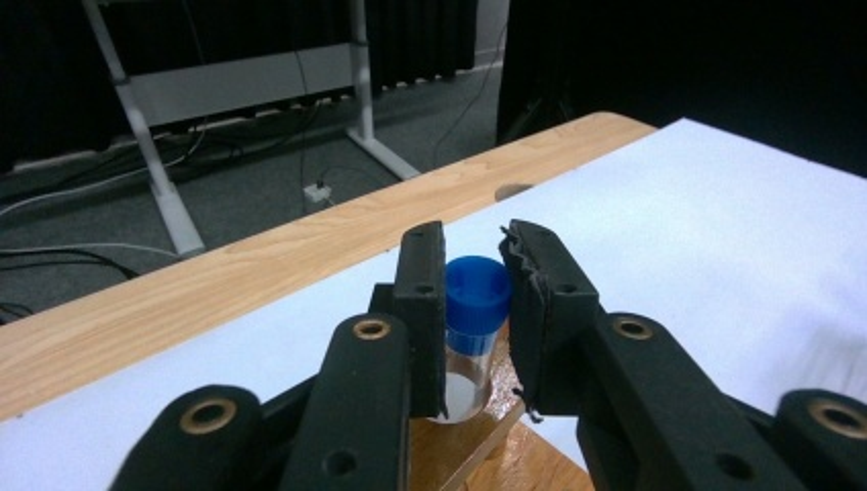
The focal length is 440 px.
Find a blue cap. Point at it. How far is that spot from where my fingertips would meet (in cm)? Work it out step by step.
Where the fingertips would meet: at (474, 271), depth ≈ 11.2 cm
Blue cap: at (477, 275), depth ≈ 9.0 cm
Ahead = object depth − fingertip depth = 9.0 − 11.2 = -2.2 cm
Right of the fingertips ≈ -0.1 cm
Down from the fingertips ≈ -0.1 cm
Straight-line distance = √(ahead² + right² + down²) = √((-2.2)² + (-0.1)² + (-0.1)²) = 2.2 cm
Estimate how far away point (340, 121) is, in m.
1.96
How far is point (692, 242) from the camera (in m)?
0.32
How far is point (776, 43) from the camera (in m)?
0.80
